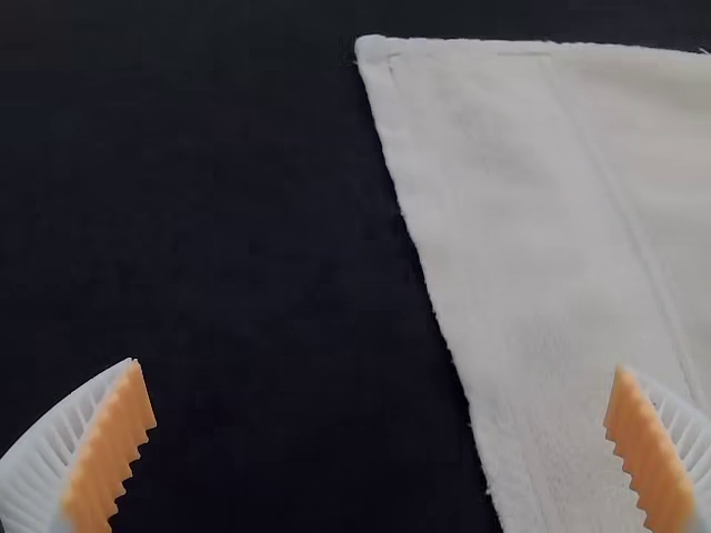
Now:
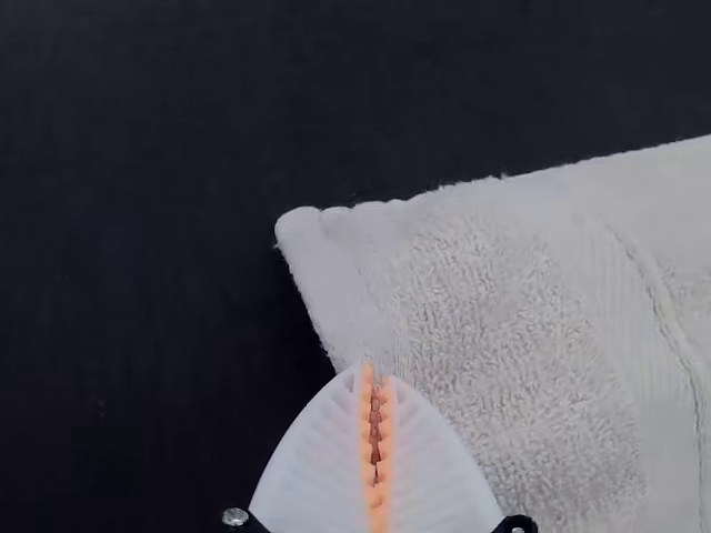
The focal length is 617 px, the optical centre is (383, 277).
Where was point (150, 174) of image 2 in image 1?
[279, 20]
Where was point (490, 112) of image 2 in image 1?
[531, 17]
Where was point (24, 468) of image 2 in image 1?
[147, 190]
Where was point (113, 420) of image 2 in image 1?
[231, 159]
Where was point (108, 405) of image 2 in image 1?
[228, 150]
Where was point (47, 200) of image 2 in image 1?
[195, 29]
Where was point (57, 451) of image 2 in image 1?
[179, 179]
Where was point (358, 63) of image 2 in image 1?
out of view
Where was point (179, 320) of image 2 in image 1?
[292, 104]
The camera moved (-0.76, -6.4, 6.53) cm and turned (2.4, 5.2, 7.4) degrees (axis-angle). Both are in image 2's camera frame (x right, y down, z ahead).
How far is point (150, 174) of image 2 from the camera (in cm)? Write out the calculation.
Match in image 1: (279, 20)
Lens distortion: too large to triangulate
Estimated depth: about 18.8 cm
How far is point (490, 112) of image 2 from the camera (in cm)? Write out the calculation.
Match in image 1: (531, 17)
Lens distortion: too large to triangulate
Estimated depth: about 21.6 cm
